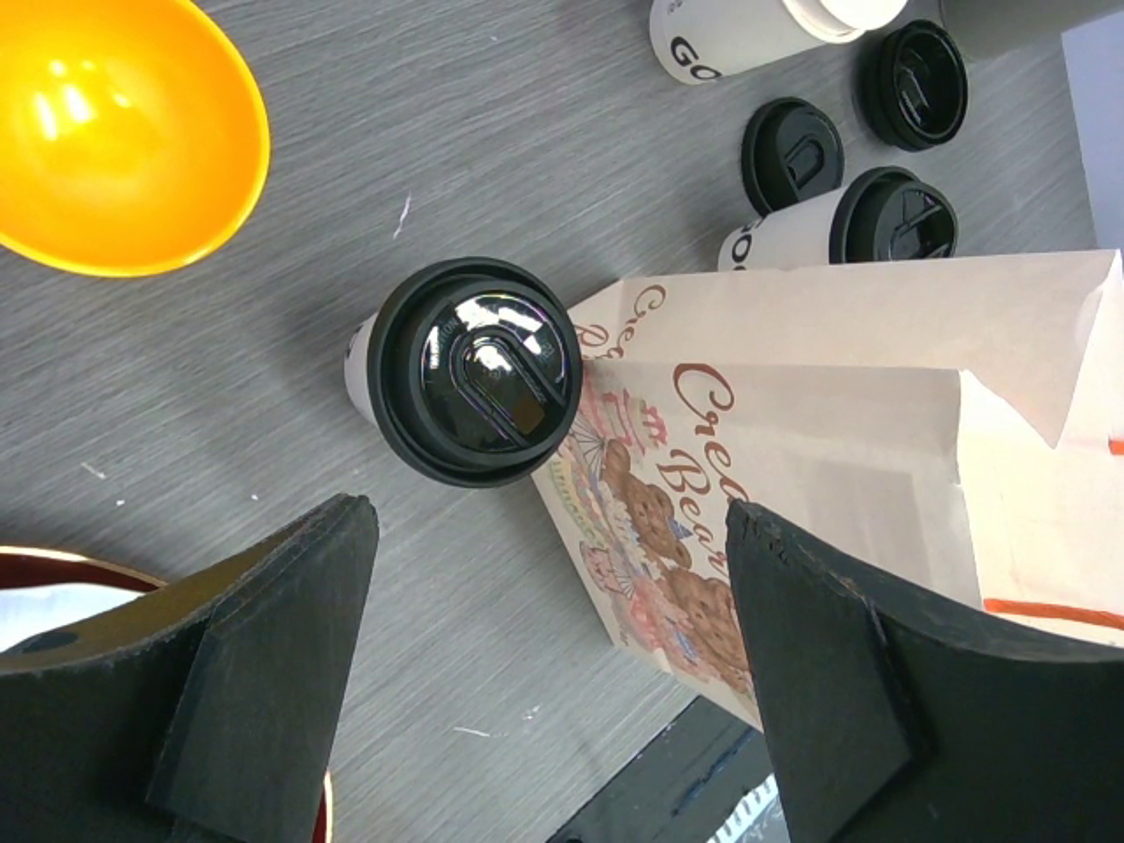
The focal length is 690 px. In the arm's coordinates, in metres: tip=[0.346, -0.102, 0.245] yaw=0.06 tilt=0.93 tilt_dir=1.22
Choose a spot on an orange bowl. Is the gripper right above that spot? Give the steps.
Orange bowl: at (134, 127)
Spot straight below the gripper: (400, 459)
Gap right in the image: about -0.085 m
Gap up in the image: about 0.133 m
Image right, in the arm's axes = (cos(yaw), sin(yaw)) = (cos(0.06), sin(0.06)) = (0.998, 0.060)
Image up, in the arm's axes = (-sin(yaw), cos(yaw)) = (-0.060, 0.998)
Move = gap right * image right + gap up * image up = -0.085 * (0.998, 0.060) + 0.133 * (-0.060, 0.998) = (-0.093, 0.128) m
Goal = tip + move = (0.346, -0.102) + (-0.093, 0.128) = (0.253, 0.026) m
Distance to move = sqrt((-0.093)^2 + 0.128^2) = 0.158 m
Lined up (within 0.02 m)? 0.158 >= 0.02, so no
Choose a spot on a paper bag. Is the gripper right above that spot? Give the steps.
Paper bag: at (922, 413)
Spot straight below the gripper: (400, 459)
Gap right in the image: about 0.088 m
Gap up in the image: about 0.021 m
Image right, in the arm's axes = (cos(yaw), sin(yaw)) = (cos(0.06), sin(0.06)) = (0.998, 0.060)
Image up, in the arm's axes = (-sin(yaw), cos(yaw)) = (-0.060, 0.998)
Move = gap right * image right + gap up * image up = 0.088 * (0.998, 0.060) + 0.021 * (-0.060, 0.998) = (0.087, 0.026) m
Goal = tip + move = (0.346, -0.102) + (0.087, 0.026) = (0.433, -0.076) m
Distance to move = sqrt(0.087^2 + 0.026^2) = 0.091 m
Lined up (within 0.02 m)? 0.091 >= 0.02, so no
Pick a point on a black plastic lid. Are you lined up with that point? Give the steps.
Black plastic lid: at (791, 144)
Spot straight below the gripper: (400, 459)
Gap right in the image: about 0.294 m
Gap up in the image: about 0.191 m
Image right, in the arm's axes = (cos(yaw), sin(yaw)) = (cos(0.06), sin(0.06)) = (0.998, 0.060)
Image up, in the arm's axes = (-sin(yaw), cos(yaw)) = (-0.060, 0.998)
Move = gap right * image right + gap up * image up = 0.294 * (0.998, 0.060) + 0.191 * (-0.060, 0.998) = (0.282, 0.208) m
Goal = tip + move = (0.346, -0.102) + (0.282, 0.208) = (0.628, 0.106) m
Distance to move = sqrt(0.282^2 + 0.208^2) = 0.350 m
Lined up (within 0.02 m)? 0.350 >= 0.02, so no
